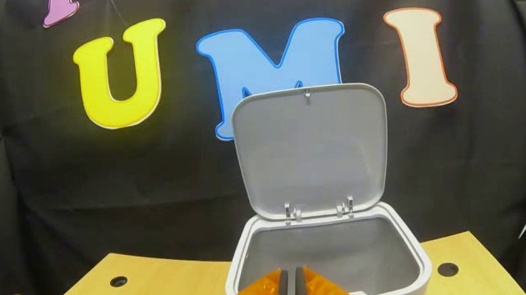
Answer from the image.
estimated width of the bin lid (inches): 8.1
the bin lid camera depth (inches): 13.5
